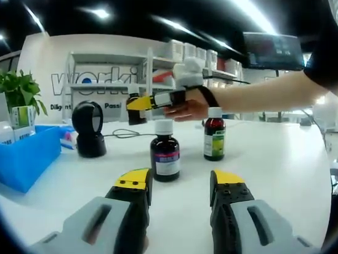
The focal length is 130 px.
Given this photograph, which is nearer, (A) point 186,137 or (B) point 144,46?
(A) point 186,137

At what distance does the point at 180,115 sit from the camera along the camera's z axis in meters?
0.342

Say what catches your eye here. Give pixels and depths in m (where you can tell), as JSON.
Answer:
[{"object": "green plant", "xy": [18, 88]}, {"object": "white table", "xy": [283, 162], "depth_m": 0.194}, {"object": "black scanner", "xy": [89, 129], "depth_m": 0.263}]

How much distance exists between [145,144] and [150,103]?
16.0cm

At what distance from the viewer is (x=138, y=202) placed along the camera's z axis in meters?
0.071

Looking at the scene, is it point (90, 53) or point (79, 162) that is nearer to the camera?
point (79, 162)

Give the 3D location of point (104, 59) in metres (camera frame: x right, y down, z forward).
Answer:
(-0.814, -0.810, 1.328)

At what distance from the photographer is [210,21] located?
1761 mm

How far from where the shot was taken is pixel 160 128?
7.78 inches

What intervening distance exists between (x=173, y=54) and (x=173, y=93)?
1.458 meters

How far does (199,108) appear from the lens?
13.37 inches

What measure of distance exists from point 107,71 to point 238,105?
64.91 inches

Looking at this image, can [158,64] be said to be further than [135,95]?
Yes

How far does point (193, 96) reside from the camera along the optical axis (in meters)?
0.308

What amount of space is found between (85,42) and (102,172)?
2024 millimetres

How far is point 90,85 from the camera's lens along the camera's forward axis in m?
1.211

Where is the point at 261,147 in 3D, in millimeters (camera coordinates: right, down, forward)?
(266, 65, 307)

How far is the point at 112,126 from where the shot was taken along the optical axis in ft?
2.356
